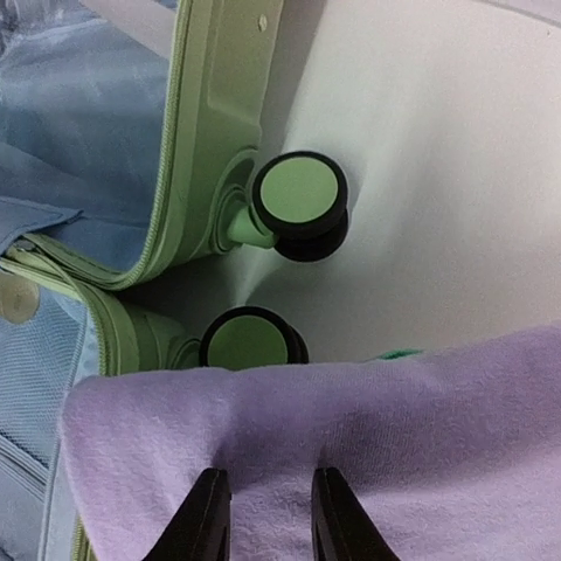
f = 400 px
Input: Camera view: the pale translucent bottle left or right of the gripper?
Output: left
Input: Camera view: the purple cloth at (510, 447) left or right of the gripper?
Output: right
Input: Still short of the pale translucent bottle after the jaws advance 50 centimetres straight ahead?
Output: No.
